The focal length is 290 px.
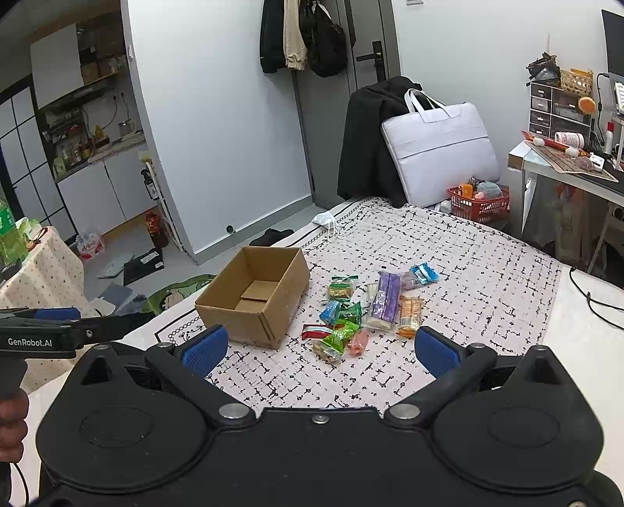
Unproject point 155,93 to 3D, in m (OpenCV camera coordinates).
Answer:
(-0.813, -0.797, 1.099)

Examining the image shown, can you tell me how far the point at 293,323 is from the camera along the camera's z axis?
553mm

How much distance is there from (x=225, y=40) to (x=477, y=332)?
1.70m

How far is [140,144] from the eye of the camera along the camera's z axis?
2.08 metres

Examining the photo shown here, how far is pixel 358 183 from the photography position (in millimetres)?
874

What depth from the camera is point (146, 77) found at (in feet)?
3.37

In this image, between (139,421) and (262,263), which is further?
(262,263)

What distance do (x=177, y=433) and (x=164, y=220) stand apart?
6.623ft

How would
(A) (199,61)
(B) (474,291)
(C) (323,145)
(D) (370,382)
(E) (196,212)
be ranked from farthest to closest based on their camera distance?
(C) (323,145) → (E) (196,212) → (A) (199,61) → (B) (474,291) → (D) (370,382)

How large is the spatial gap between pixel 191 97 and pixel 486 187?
139.9 centimetres

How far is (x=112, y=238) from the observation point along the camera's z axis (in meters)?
2.10

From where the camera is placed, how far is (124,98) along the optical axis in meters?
2.10

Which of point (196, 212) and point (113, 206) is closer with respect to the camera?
point (196, 212)

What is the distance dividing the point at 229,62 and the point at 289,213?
1.05 metres

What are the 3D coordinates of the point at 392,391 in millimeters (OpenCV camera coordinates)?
(107, 200, 387)

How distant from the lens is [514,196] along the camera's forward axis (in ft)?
2.13

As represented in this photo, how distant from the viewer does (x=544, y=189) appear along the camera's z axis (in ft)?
2.58

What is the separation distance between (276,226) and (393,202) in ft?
3.72

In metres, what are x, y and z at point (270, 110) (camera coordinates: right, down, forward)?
(-0.294, -0.861, 1.564)

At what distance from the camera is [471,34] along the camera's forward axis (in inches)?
28.61

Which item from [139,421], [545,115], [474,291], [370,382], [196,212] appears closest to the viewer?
[139,421]

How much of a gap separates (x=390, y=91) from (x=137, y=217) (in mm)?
2398

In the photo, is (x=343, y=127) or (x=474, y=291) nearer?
(x=474, y=291)
